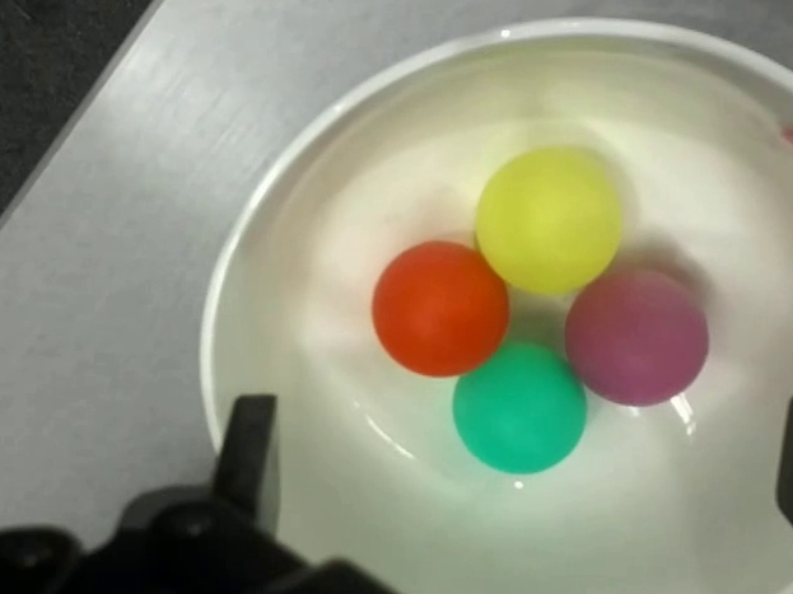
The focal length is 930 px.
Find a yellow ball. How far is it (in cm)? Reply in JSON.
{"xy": [549, 219], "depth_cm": 24.4}
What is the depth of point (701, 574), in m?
0.263
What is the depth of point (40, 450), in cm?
34.1
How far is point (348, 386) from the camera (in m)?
0.291
